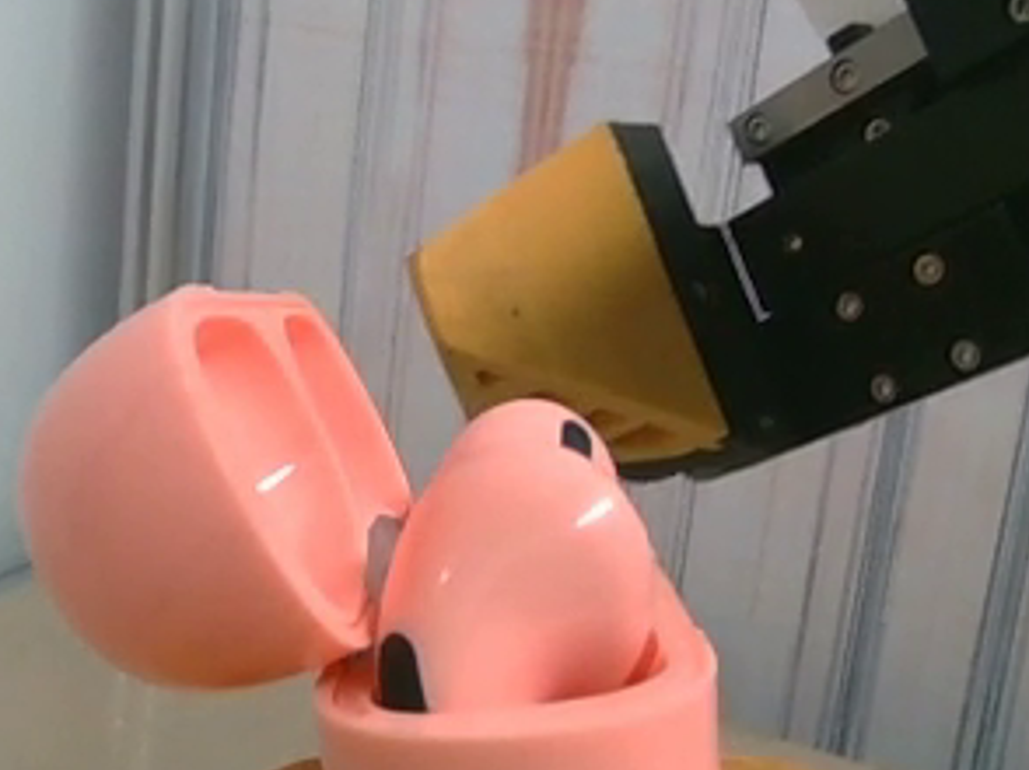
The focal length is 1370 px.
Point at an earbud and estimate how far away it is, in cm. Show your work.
Pixel: (523, 565)
Opposite edges: (393, 558), (652, 558)
Size in the image = 652 - 393 = 259 px
True size ≈ 1.4 cm
Depth = focal length · true size / size in the image = 1370 · 1.4 / 259 = 7.4 cm
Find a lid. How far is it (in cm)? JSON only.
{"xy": [211, 474], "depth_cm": 7.0}
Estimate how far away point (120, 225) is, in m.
0.92
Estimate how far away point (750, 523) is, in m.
0.78
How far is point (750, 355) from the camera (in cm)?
23.9
